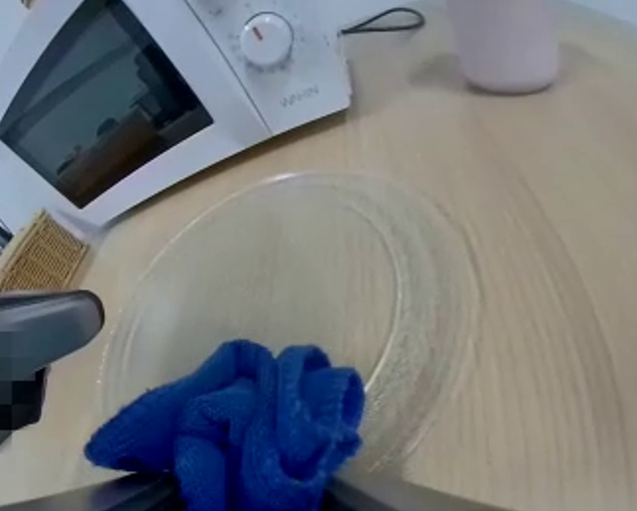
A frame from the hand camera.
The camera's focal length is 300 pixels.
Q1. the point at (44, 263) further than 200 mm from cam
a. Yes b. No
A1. a

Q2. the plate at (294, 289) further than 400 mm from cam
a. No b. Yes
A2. a

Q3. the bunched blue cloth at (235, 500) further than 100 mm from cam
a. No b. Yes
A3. a

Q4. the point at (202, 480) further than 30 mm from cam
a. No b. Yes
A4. b

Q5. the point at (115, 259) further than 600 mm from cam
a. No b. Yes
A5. a

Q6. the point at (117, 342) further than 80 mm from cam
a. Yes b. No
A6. a

